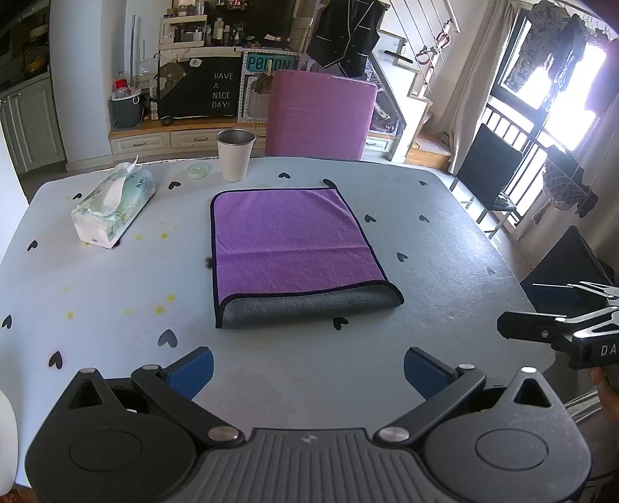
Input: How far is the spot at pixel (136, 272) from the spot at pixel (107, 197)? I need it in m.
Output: about 0.162 meters
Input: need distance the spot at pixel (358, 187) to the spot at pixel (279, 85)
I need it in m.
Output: about 1.368 meters
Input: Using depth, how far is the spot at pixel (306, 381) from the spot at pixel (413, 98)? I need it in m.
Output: about 2.506 meters
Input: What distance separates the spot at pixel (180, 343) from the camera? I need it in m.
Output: about 0.366 meters
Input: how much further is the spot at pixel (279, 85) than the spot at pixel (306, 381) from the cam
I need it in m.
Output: about 1.165 meters
